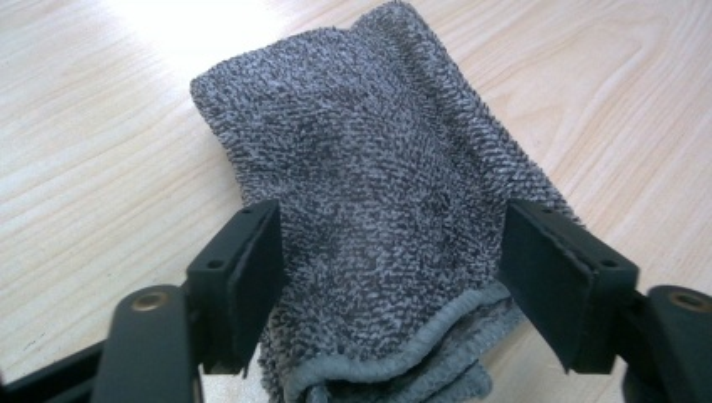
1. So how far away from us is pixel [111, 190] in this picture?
15.0 centimetres.
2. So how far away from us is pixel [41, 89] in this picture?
17.9 centimetres.
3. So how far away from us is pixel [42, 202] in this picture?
14.7 centimetres.
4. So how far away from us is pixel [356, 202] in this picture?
9.3 centimetres.
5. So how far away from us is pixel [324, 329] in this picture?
8.3 centimetres.
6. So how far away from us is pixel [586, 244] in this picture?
7.0 centimetres.
